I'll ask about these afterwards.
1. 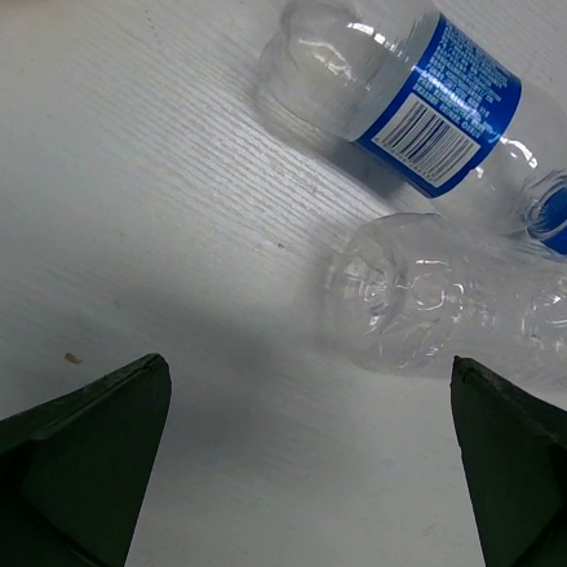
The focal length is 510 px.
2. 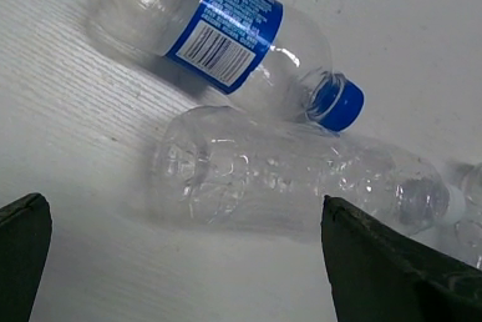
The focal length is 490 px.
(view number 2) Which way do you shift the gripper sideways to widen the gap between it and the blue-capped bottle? Right
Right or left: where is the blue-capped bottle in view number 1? Right
